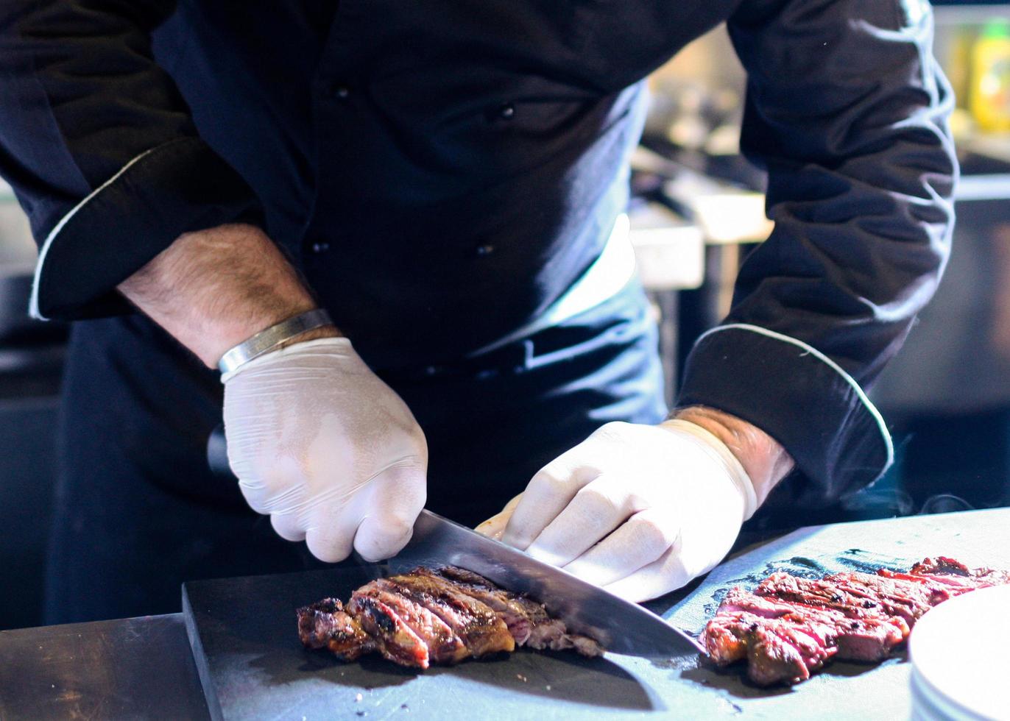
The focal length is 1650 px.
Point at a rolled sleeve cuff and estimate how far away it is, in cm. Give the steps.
Location: (135, 226)
Edge pixels: (29, 307), (223, 162)
Apparent size = sqrt((223 - 29)^2 + (307 - 162)^2) = 242 px
Real size: about 15.5 cm
Distance = focal length * real size / apparent size = 1650 * 15.5 / 242 = 105.7 cm
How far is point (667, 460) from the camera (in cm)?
106.7
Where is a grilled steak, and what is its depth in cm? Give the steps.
Location: (434, 621)
Edge pixels: (298, 618), (601, 648)
Apparent size = sqrt((601 - 298)^2 + (648 - 618)^2) = 304 px
Real size: about 17.9 cm
Distance = focal length * real size / apparent size = 1650 * 17.9 / 304 = 97.2 cm
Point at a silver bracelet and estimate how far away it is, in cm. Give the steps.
Location: (273, 338)
Edge pixels: (217, 366), (326, 312)
Apparent size = sqrt((326 - 217)^2 + (366 - 312)^2) = 122 px
Real size: about 8.0 cm
Distance = focal length * real size / apparent size = 1650 * 8.0 / 122 = 108.2 cm
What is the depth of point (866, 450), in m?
1.122
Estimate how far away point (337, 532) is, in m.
1.060
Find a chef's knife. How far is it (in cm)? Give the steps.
Location: (543, 588)
Edge pixels: (416, 531), (701, 650)
Apparent size = sqrt((701 - 416)^2 + (650 - 531)^2) = 309 px
Real size: about 18.4 cm
Distance = focal length * real size / apparent size = 1650 * 18.4 / 309 = 98.3 cm
